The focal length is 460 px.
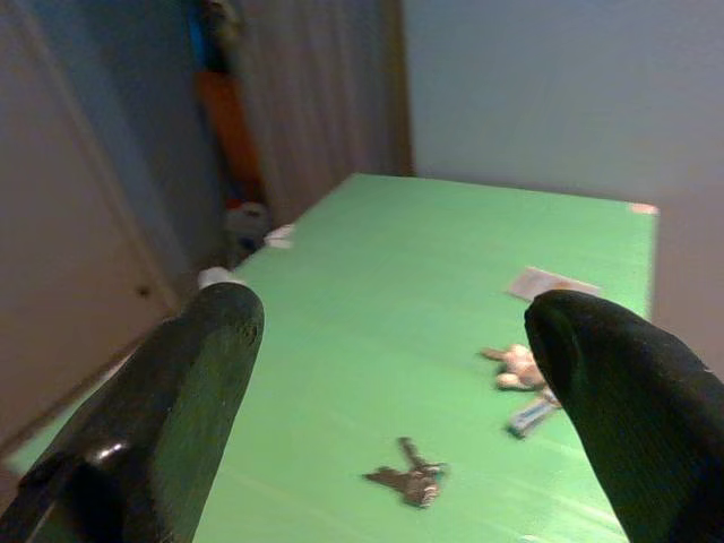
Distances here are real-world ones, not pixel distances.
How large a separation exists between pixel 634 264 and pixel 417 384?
0.940ft

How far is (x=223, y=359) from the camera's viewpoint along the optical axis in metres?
0.08

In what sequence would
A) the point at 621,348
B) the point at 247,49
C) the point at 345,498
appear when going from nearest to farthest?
1. the point at 621,348
2. the point at 345,498
3. the point at 247,49

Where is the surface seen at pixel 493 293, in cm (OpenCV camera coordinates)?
(13.1, 2.2, 48.4)

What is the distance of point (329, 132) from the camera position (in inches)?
37.52

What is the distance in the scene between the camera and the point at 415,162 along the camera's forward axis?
2.522ft

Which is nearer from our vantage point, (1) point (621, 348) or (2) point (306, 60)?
(1) point (621, 348)

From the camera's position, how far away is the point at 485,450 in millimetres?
341

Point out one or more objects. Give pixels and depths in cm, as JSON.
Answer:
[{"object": "keys", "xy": [408, 483], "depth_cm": 32.5}]

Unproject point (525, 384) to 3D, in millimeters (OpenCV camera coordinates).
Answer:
(124, 89, 363)

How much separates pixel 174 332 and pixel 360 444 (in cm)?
30.9

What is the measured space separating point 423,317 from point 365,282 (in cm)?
9.0

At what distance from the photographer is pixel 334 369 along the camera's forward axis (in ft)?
1.38

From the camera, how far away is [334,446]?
358 millimetres

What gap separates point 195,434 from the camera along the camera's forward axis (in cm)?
6.8

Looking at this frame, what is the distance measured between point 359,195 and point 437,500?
0.53 metres

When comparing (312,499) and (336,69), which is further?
(336,69)

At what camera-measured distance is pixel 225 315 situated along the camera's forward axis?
83 mm
